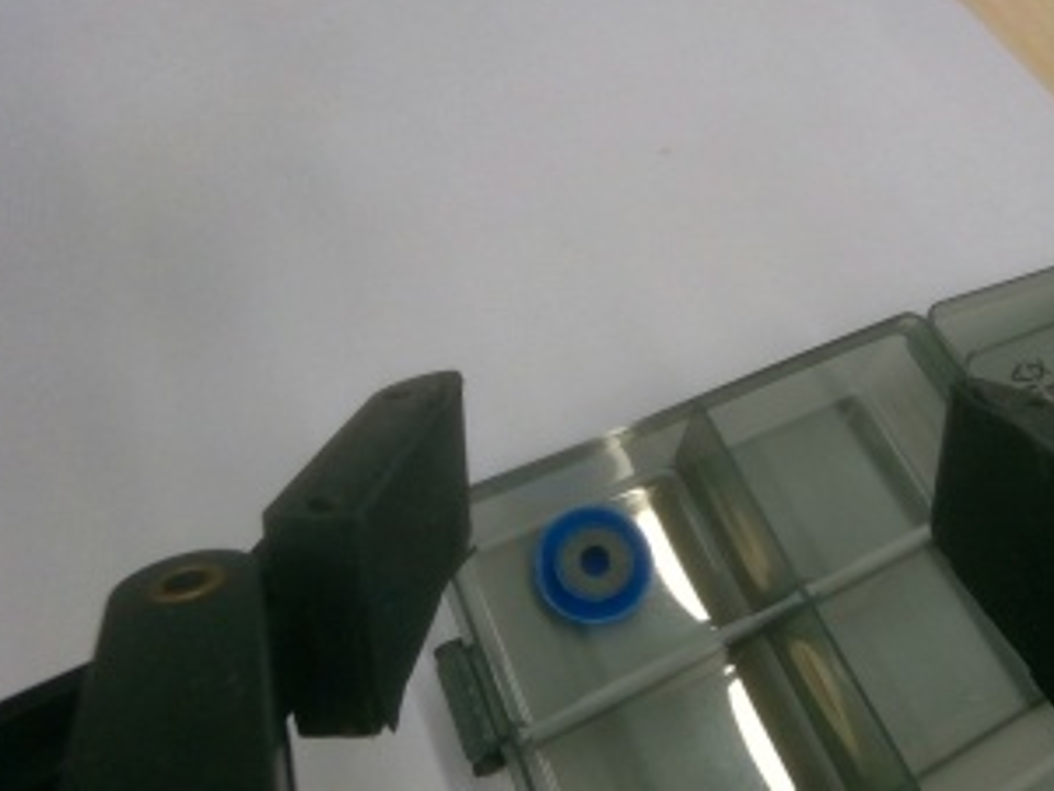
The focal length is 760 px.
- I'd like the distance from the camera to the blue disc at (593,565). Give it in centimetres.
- 19.3 centimetres
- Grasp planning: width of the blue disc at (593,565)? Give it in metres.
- 0.028 metres
